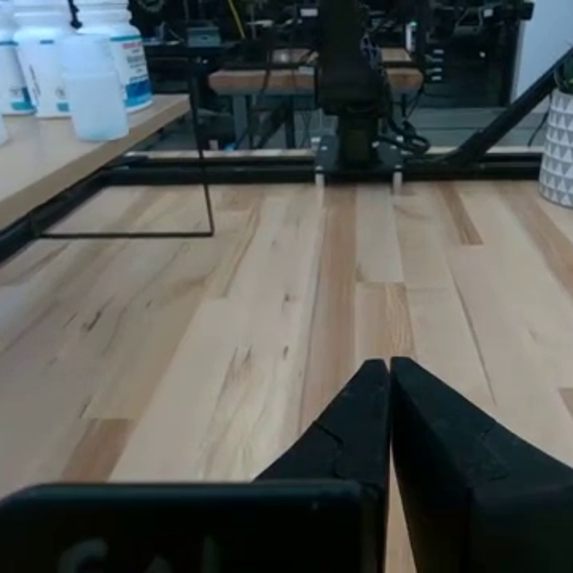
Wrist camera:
The small bottle @ (97, 110) measures 3 centimeters across.
The picture puts the small bottle @ (97, 110) at a depth of 33 centimeters.
